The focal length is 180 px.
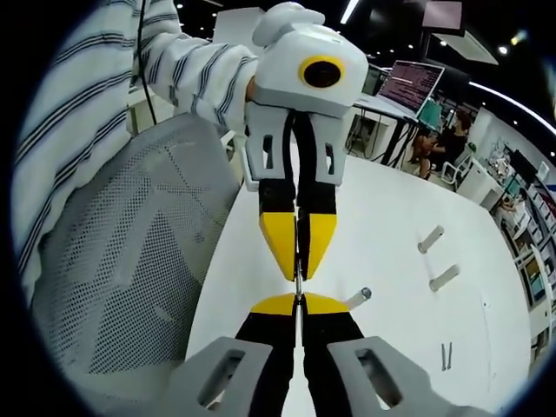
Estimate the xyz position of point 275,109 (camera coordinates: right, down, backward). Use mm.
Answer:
(-11, -76, -122)

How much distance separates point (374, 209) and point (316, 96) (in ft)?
1.006

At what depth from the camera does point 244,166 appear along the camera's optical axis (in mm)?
117

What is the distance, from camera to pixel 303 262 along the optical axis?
0.121m

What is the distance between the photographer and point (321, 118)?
131 mm

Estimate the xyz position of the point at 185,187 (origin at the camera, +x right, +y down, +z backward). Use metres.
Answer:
(-0.146, -0.036, -0.227)

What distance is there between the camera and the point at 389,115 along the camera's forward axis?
1.526ft

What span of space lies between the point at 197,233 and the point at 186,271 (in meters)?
0.061

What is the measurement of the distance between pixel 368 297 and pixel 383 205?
0.892 feet

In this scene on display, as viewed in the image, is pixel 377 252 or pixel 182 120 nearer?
pixel 182 120

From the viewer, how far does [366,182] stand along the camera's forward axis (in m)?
0.431

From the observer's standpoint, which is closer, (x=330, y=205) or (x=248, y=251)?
(x=330, y=205)

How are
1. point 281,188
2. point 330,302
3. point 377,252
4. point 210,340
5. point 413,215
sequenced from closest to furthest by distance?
point 330,302
point 281,188
point 210,340
point 377,252
point 413,215

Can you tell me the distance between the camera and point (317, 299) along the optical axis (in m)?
0.100

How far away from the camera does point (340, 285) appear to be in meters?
0.232

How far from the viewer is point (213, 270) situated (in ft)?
0.719

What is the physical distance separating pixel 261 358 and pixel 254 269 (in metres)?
0.189
